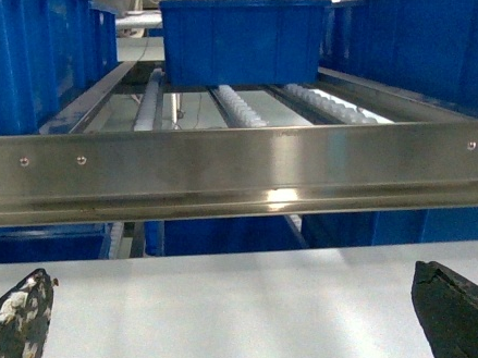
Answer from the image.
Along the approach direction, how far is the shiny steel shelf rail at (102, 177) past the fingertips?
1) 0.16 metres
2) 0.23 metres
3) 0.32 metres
3)
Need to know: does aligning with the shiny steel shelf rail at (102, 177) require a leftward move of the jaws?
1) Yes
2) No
1)
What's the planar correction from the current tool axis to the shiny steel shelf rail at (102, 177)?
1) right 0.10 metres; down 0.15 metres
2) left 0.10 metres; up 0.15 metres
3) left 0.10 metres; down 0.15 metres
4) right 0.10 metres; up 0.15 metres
3)
